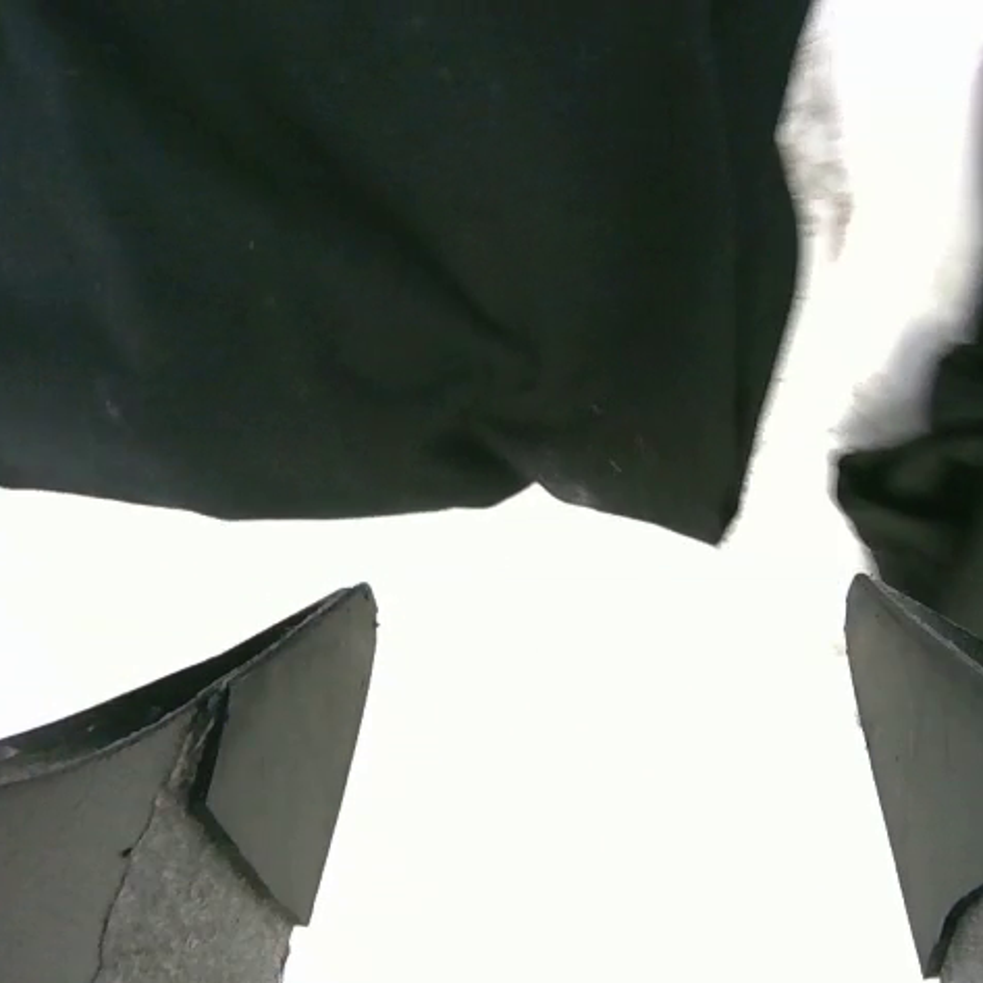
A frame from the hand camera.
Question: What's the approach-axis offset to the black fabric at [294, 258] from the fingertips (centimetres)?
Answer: 8.8 cm forward.

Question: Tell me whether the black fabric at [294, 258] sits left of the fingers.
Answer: yes

